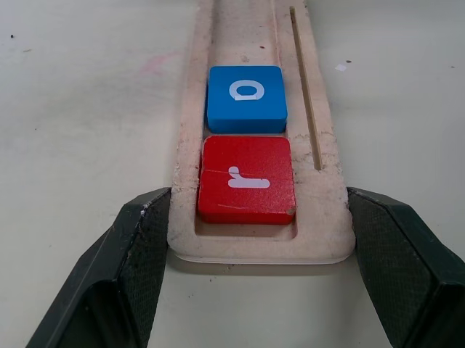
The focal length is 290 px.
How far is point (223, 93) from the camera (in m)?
0.10
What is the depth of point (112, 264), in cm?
6.1
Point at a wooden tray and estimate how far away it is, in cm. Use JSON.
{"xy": [252, 32], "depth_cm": 13.4}
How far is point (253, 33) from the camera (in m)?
0.13
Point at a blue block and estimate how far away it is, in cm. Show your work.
Pixel: (245, 101)
Edges: (207, 99), (285, 99)
Apparent span = 285 - 207 = 78 px
Real span ≈ 2.8 cm
Depth = focal length · real span / apparent span = 290 · 2.8 / 78 = 10.4 cm
